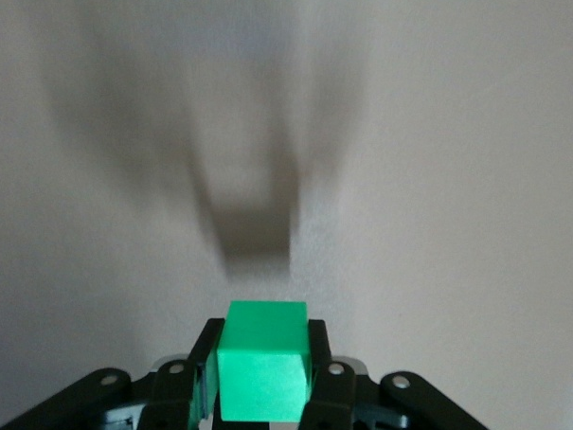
Work out how far the spot at pixel (369,350) is from the camera's viewpoint.
(A) 44.2 centimeters
(B) 24.0 centimeters
(C) 81.3 centimeters
=> (B) 24.0 centimeters
I'm checking: the spot at pixel (563,266) further than 50 centimeters from the camera?
(A) Yes
(B) No
=> (B) No
Along the viewing direction, how far away is the spot at pixel (291,357)?
(A) 18.3 centimeters
(B) 12.6 centimeters
(C) 8.7 centimeters
(D) 26.6 centimeters
=> (B) 12.6 centimeters
What is the distance between the camera and the spot at pixel (335,125)?
(A) 4.0 centimeters
(B) 17.8 centimeters
(C) 8.4 centimeters
(D) 1.9 centimeters
=> (B) 17.8 centimeters
So how far away from us is the spot at pixel (469,331) in this picture?
(A) 23.8 centimeters
(B) 11.7 centimeters
(C) 5.8 centimeters
(D) 48.2 centimeters
=> (A) 23.8 centimeters
